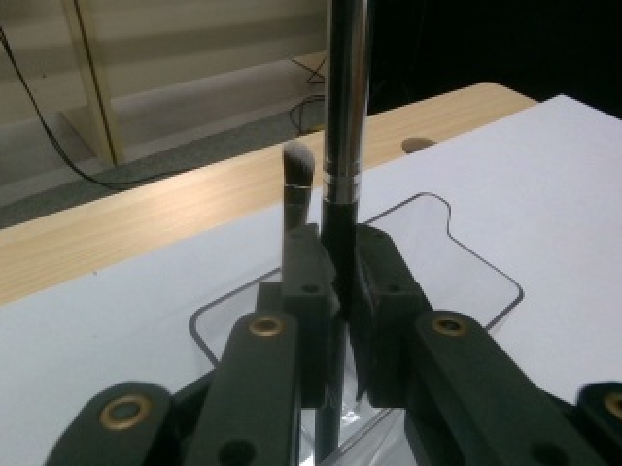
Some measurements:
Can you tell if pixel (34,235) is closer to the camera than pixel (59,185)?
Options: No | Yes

Yes

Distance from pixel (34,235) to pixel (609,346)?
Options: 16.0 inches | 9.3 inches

16.0 inches

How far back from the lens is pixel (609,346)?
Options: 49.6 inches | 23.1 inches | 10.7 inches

10.7 inches

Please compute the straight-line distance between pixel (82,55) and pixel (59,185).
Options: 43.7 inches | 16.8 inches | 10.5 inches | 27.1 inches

16.8 inches

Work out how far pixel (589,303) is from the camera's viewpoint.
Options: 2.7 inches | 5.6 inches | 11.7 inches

11.7 inches

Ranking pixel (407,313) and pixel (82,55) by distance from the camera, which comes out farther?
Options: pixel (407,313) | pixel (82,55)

pixel (82,55)

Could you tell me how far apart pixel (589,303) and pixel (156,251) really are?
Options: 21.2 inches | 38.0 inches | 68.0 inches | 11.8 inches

11.8 inches

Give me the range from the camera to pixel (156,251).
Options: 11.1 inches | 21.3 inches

11.1 inches

